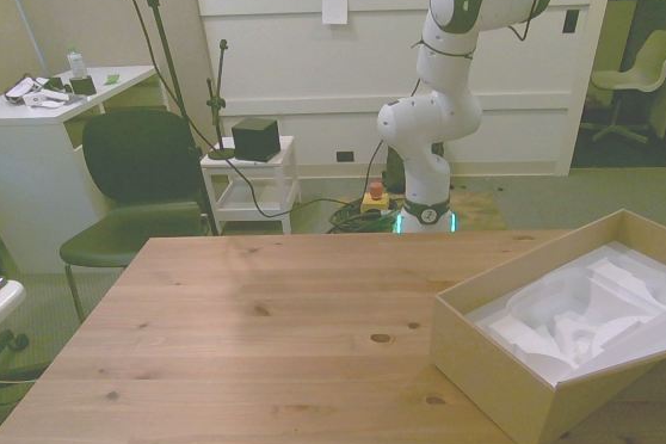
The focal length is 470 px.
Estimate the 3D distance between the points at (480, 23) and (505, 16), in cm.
4.4
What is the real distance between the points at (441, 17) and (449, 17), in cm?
2.0
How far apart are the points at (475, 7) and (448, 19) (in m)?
0.05
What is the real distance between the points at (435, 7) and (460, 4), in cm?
5.8
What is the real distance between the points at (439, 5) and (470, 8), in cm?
5.4
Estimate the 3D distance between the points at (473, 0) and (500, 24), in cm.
8.8
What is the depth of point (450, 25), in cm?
77.1
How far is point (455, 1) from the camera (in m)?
0.74
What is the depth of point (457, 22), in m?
0.76
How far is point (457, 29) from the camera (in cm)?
77.3
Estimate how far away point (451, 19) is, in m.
0.76
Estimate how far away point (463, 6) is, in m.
0.73
